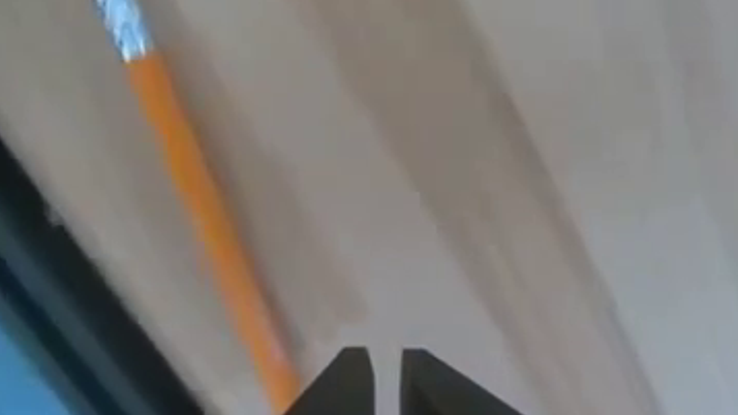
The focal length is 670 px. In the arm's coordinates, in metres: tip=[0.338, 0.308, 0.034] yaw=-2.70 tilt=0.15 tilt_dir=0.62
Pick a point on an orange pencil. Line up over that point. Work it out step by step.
Orange pencil: at (182, 184)
Where the gripper would land: (411, 284)
Offset right in the picture ≈ -0.048 m
Offset up in the picture ≈ 0.022 m
Picture right, in the arm's axes = (cos(yaw), sin(yaw)) = (cos(-2.70), sin(-2.70)) = (-0.904, -0.427)
Picture up, in the arm's axes = (-sin(yaw), cos(yaw)) = (0.427, -0.904)
Move = offset right × picture right + offset up × picture up = -0.048 × (-0.904, -0.427) + 0.022 × (0.427, -0.904) = (0.053, 0.001) m
Goal = tip + move = (0.338, 0.308) + (0.053, 0.001) = (0.391, 0.309) m
Length of the move = √(0.053² + 0.001²) = 0.053 m
Lined up to begin with (within 0.02 m)? 0.053 ≥ 0.02, so no
